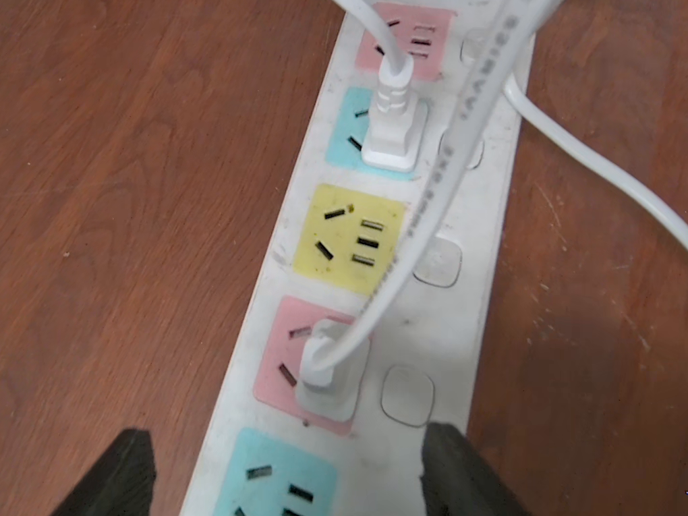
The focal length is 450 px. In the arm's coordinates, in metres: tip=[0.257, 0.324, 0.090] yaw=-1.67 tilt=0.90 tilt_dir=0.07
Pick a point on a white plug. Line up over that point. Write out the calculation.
White plug: pixel (327, 390)
Going straight down, the gripper lands at: (333, 443)
Offset right in the picture ≈ -0.002 m
Offset up in the picture ≈ 0.015 m
Picture right, in the arm's axes = (cos(yaw), sin(yaw)) = (cos(-1.67), sin(-1.67)) = (-0.099, -0.995)
Picture up, in the arm's axes = (-sin(yaw), cos(yaw)) = (0.995, -0.099)
Move = offset right × picture right + offset up × picture up = -0.002 × (-0.099, -0.995) + 0.015 × (0.995, -0.099) = (0.015, 0.001) m
Target = tip + move = (0.257, 0.324) + (0.015, 0.001) = (0.272, 0.325) m
Length of the move = √(0.015² + 0.001²) = 0.015 m
Lined up before moving (within 0.02 m)? 0.015 < 0.02, so yes
